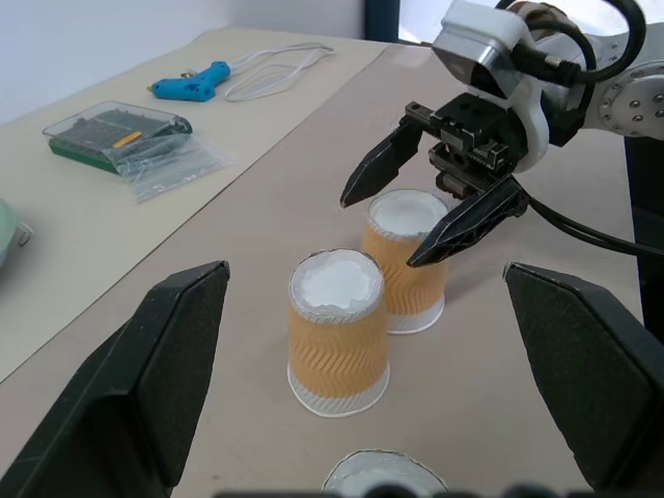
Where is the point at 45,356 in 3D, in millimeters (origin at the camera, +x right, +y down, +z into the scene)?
(-201, 76, 287)

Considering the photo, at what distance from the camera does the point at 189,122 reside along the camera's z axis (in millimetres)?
511

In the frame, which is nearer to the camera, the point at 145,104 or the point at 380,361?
the point at 380,361

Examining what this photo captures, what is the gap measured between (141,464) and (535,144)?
267 millimetres

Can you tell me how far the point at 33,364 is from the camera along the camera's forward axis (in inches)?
11.12

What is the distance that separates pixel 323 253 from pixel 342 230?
0.140 meters

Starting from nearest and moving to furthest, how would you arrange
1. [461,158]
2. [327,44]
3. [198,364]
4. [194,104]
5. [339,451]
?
[198,364]
[339,451]
[461,158]
[194,104]
[327,44]

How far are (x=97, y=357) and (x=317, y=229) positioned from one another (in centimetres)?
31.8

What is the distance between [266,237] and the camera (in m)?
0.376

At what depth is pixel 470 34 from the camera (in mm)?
204

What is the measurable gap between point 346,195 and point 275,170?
187 millimetres

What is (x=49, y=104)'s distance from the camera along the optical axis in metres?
0.622

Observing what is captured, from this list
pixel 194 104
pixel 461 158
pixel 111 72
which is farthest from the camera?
pixel 111 72

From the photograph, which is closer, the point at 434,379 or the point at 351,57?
the point at 434,379

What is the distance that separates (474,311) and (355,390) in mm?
115

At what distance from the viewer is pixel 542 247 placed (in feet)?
1.129

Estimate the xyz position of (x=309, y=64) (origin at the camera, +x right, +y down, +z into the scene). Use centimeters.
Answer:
(-3.6, -32.0, 71.5)

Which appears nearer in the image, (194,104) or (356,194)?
(356,194)

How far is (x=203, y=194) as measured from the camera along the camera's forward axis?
430mm

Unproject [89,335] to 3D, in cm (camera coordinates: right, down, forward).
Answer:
(-17.7, 6.4, 30.0)

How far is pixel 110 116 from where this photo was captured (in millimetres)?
530

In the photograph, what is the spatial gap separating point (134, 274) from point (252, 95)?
376 mm

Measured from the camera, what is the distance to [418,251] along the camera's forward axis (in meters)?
0.240
